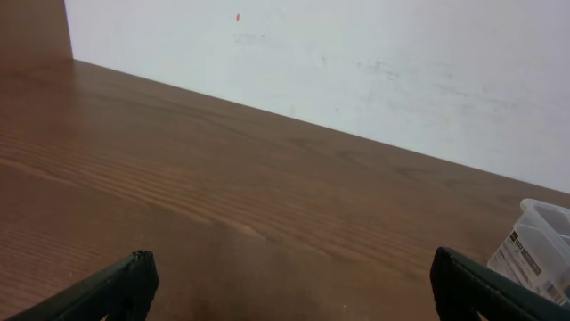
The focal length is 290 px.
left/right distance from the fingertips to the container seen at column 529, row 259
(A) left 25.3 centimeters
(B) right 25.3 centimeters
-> (B)
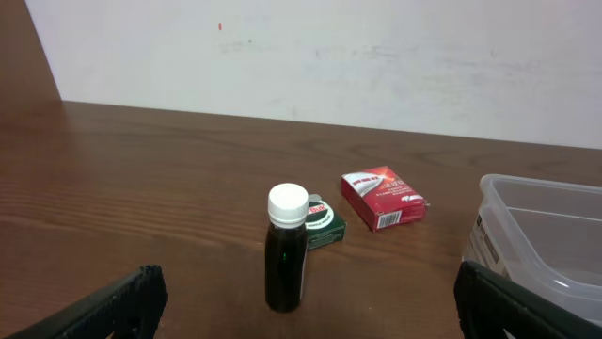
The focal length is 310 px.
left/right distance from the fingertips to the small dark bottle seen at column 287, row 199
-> left 1.0 centimeters
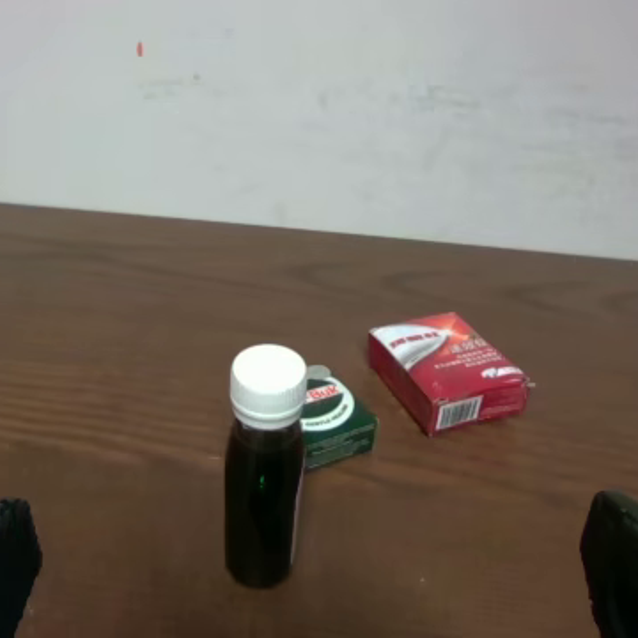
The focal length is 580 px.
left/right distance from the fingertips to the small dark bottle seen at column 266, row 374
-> left 1.0 centimeters
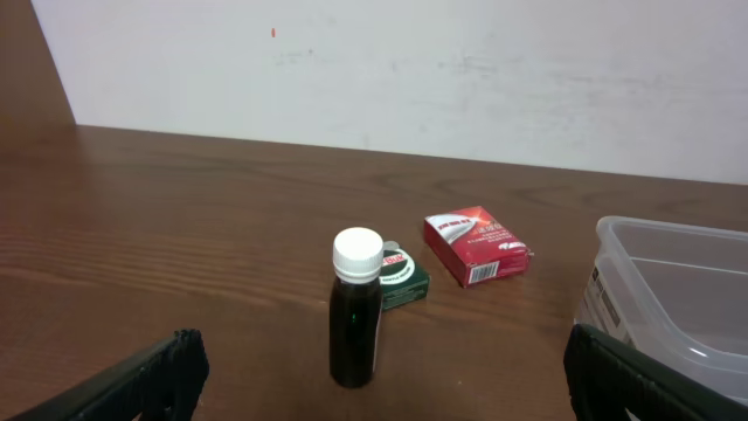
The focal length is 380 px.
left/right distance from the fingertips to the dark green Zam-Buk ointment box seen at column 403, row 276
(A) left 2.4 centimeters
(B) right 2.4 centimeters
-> (B)
